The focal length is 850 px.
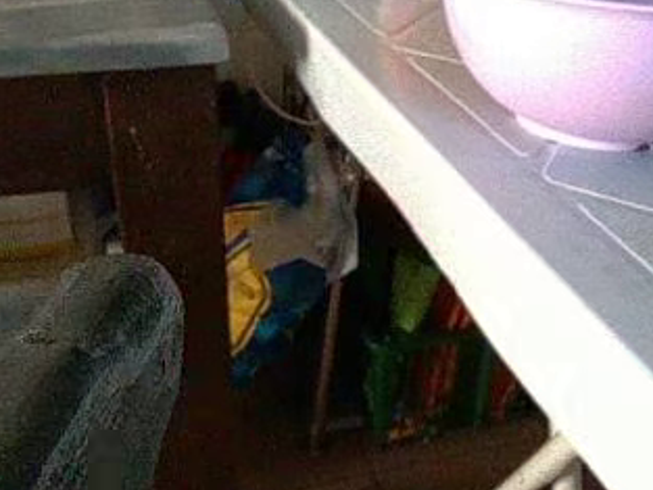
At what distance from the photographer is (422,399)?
1061mm

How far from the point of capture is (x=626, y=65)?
27.5cm

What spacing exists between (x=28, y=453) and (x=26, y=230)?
1.000 m

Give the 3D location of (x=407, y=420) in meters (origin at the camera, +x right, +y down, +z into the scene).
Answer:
(0.106, 0.225, 1.075)

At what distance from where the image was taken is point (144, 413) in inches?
3.52

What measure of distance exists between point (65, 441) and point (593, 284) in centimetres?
19.6

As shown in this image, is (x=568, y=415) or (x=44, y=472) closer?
(x=44, y=472)

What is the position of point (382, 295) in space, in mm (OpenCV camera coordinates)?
(70, 60, 1011)

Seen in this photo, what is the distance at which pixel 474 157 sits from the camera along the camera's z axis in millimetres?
316

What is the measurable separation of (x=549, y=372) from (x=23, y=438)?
20.2 cm

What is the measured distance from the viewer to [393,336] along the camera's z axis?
997 millimetres

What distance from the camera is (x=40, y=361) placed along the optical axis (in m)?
0.075

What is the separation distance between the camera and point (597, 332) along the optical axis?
0.730 feet

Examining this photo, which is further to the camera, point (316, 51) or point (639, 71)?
point (316, 51)

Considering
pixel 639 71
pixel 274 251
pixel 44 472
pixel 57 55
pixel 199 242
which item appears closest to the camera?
pixel 44 472

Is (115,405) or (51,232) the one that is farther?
(51,232)

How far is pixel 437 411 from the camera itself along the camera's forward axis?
42.20 inches

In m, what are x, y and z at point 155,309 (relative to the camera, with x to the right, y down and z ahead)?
(-0.018, 0.007, 0.094)

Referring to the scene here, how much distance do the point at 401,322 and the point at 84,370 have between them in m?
0.927

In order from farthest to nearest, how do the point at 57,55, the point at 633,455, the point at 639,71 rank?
the point at 57,55 > the point at 639,71 > the point at 633,455

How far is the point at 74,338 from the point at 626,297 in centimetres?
18.8

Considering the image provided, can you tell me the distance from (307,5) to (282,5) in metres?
0.024

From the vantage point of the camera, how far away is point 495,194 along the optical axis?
288 mm
